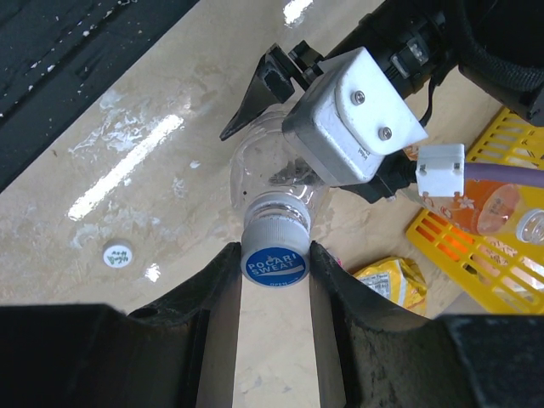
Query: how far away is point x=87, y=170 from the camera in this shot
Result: 32 centimetres
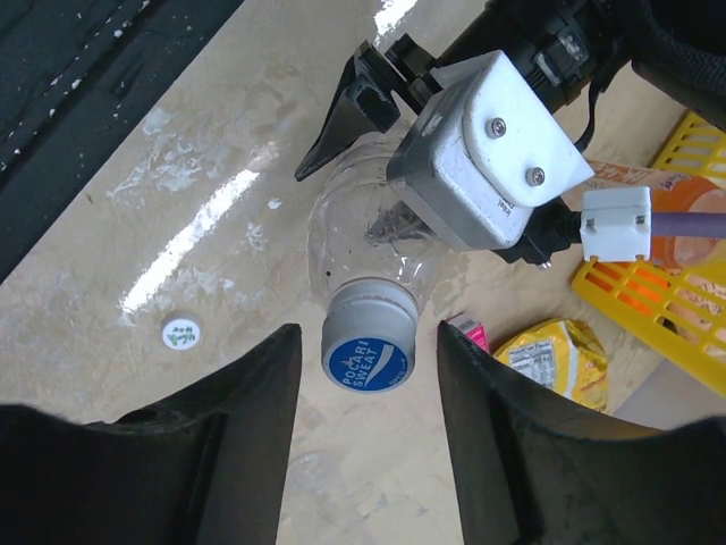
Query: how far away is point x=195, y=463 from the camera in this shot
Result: 6 centimetres
